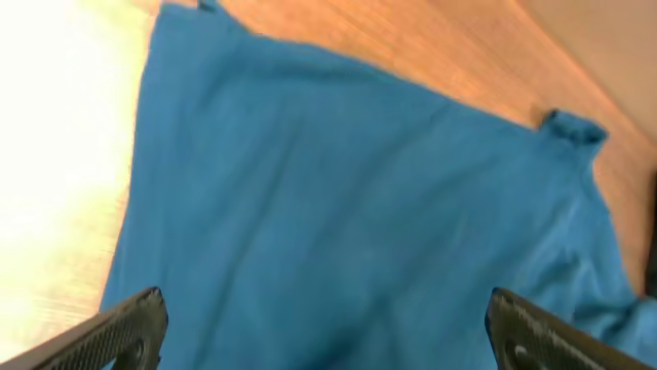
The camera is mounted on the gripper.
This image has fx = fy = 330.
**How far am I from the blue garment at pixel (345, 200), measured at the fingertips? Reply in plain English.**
From the end effector fingertips to the blue garment at pixel (345, 200) it is 18.2 centimeters.

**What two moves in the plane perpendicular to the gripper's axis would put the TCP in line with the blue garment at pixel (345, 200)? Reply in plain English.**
The sideways and vertical offset from the gripper's axis to the blue garment at pixel (345, 200) is 1.4 centimeters to the right and 6.0 centimeters down.

